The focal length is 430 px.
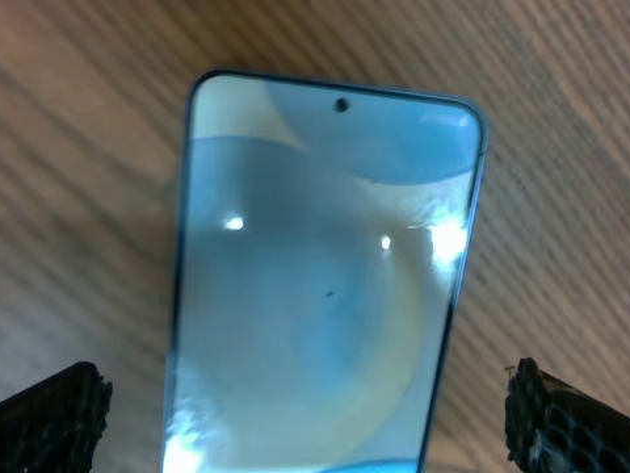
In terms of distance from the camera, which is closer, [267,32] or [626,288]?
[267,32]

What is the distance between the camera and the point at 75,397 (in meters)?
0.084

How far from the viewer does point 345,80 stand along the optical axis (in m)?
0.114

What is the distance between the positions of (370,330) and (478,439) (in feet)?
0.192

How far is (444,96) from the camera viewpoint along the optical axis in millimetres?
116

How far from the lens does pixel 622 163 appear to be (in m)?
0.124

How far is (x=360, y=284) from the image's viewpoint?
0.372ft

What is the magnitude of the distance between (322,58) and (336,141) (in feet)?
0.081

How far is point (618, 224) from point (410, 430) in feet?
0.286

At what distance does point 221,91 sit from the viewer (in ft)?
0.337

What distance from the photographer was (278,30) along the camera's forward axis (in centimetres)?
11.1

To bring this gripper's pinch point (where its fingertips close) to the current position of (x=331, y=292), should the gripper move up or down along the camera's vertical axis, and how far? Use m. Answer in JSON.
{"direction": "up", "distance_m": 0.019}

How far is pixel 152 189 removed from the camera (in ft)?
0.381

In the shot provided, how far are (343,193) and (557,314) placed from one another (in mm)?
79

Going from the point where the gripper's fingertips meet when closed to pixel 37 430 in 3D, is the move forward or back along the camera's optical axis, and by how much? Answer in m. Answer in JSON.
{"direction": "back", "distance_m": 0.022}

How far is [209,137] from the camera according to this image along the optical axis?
10.5 centimetres

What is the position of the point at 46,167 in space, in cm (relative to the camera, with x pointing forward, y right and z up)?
(11.3, -7.2, 1.9)

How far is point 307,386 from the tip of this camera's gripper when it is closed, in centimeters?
2.4

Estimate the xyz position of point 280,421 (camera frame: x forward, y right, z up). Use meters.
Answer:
(0.120, -0.010, -0.052)

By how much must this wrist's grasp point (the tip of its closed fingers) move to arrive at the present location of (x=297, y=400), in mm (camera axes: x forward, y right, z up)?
(23, -3, -12)

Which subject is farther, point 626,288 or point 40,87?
point 626,288

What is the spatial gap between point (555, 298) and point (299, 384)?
82 millimetres

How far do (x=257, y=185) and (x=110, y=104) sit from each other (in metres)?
0.045

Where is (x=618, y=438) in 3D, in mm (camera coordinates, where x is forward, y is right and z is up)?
(66, 47, -31)
